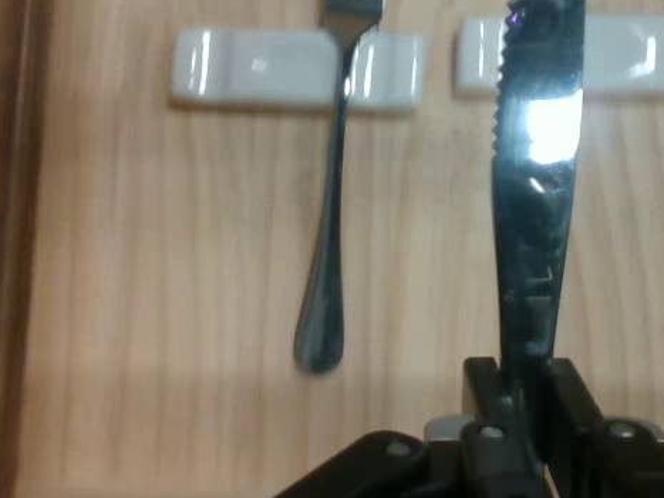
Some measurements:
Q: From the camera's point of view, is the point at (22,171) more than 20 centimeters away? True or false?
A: true
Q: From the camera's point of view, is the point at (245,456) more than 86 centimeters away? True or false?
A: false
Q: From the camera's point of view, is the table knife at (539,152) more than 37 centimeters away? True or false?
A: false
